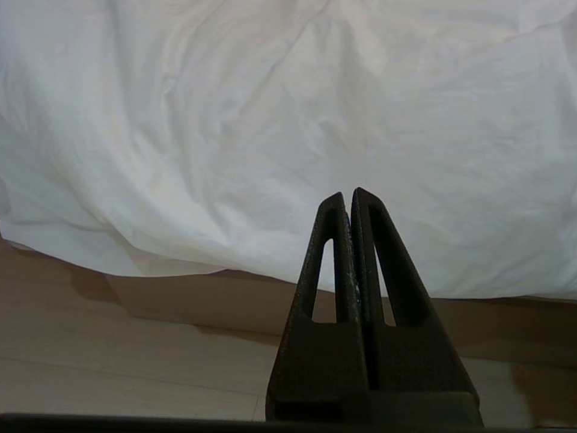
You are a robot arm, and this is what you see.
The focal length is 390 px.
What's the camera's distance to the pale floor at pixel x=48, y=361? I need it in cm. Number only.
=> 84.5
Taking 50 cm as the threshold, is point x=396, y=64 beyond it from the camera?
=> Nope.
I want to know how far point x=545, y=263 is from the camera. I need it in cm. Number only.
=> 35.3
